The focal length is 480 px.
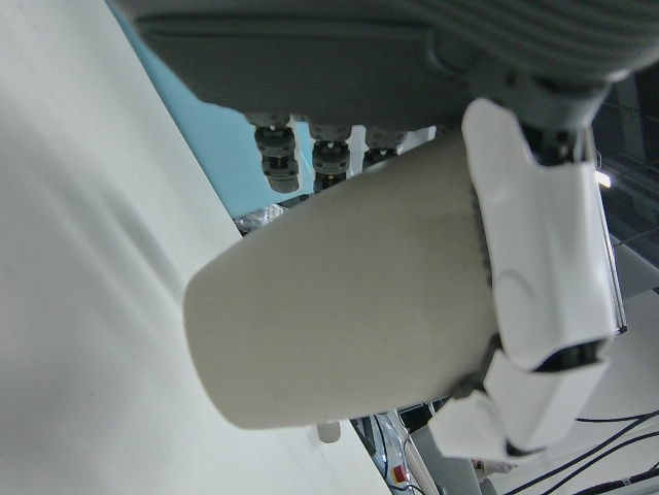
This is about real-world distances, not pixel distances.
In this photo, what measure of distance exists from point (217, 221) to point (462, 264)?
33.2 centimetres

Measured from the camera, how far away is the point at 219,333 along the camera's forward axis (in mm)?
127

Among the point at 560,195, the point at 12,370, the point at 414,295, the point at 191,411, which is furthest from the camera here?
the point at 191,411

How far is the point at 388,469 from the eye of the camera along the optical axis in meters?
0.850

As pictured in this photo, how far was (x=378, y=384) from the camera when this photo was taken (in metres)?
0.112

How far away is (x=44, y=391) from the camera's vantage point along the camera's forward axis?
0.173 m

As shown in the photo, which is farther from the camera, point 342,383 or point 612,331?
point 342,383

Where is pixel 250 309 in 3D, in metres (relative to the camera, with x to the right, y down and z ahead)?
(-0.021, 0.017, 0.122)

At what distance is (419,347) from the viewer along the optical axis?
0.105 m

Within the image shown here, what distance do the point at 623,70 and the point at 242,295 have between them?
9.4 cm

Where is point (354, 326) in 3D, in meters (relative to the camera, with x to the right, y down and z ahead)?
(0.005, 0.019, 0.109)

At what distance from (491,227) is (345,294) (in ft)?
0.132

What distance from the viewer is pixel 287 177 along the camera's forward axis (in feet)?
0.570

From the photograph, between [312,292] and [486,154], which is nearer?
[486,154]

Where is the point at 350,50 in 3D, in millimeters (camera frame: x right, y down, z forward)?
(3, -32, 77)

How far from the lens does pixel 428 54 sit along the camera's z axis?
7.6 centimetres

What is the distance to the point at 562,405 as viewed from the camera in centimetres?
8.2

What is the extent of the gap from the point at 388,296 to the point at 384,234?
0.046 ft

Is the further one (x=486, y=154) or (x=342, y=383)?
(x=342, y=383)

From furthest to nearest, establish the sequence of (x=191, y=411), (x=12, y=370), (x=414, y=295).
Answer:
(x=191, y=411) > (x=12, y=370) > (x=414, y=295)

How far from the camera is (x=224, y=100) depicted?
0.093 metres

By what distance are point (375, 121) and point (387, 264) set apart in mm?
31

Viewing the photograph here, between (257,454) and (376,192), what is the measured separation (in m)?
0.253
